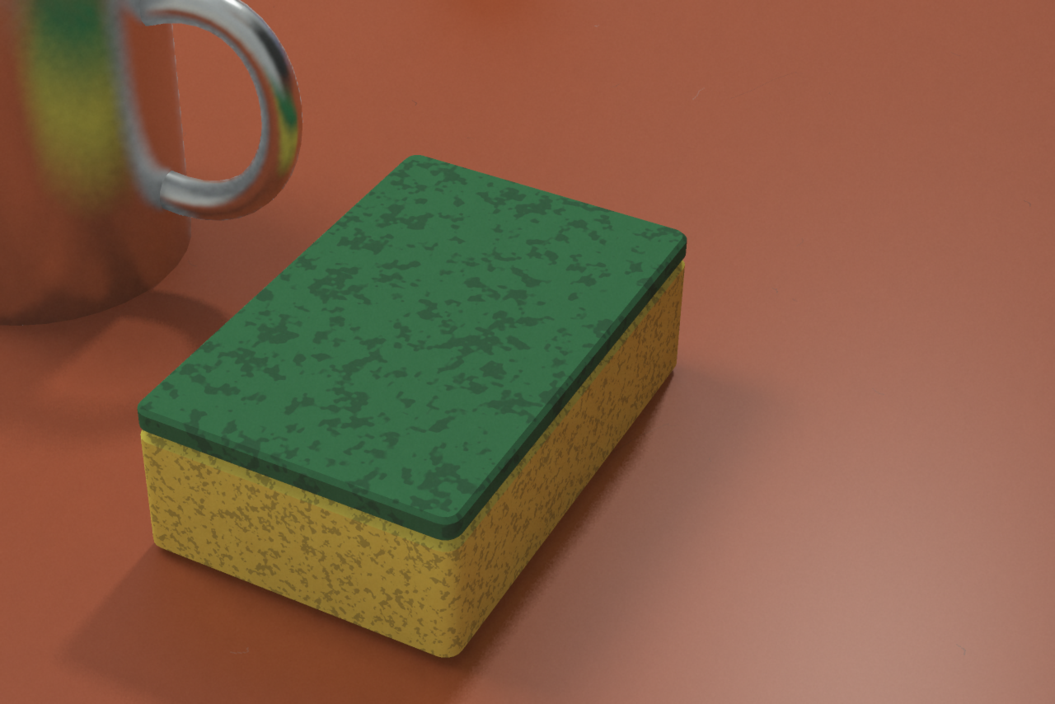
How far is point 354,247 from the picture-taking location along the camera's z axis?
44.3cm

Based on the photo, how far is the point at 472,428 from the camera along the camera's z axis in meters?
0.39

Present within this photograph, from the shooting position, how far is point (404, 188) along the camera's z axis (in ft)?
1.52

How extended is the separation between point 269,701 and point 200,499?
45 millimetres

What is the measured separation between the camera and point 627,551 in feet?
1.38

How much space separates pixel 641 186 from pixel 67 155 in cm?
16.1

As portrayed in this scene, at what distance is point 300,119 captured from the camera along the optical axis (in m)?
0.47

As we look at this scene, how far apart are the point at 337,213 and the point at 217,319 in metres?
0.06

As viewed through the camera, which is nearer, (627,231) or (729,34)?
(627,231)

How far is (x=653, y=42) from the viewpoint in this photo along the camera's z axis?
60.6 centimetres

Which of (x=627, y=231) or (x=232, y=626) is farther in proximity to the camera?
(x=627, y=231)

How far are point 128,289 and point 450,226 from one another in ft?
0.30

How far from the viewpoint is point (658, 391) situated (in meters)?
0.47

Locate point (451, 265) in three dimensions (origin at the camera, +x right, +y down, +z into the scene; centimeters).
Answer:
(-1.7, -1.9, 43.8)

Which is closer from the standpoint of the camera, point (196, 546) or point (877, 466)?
point (196, 546)

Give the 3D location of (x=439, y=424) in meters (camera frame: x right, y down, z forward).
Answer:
(-0.018, 0.014, 0.393)

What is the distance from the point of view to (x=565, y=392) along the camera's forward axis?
405 mm
